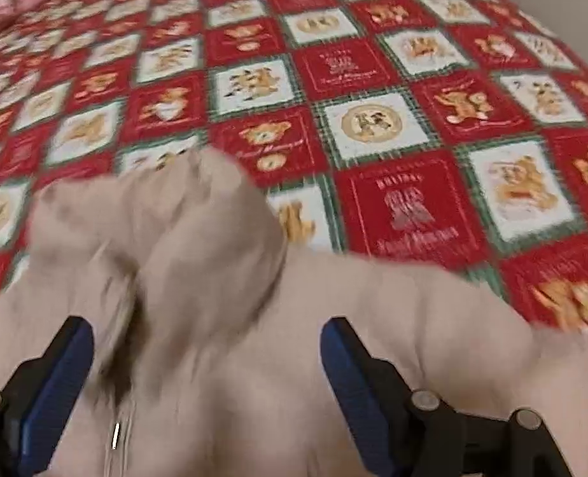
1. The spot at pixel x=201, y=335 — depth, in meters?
Around 0.169 m.
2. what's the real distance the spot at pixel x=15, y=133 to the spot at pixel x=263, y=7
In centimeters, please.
Around 35.0 cm.
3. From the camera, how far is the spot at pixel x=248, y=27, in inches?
Around 15.8 in.
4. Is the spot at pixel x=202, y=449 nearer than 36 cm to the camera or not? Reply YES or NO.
YES.
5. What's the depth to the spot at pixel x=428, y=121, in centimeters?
Around 27.9 cm.
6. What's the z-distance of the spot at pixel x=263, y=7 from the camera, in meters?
Around 0.432 m.
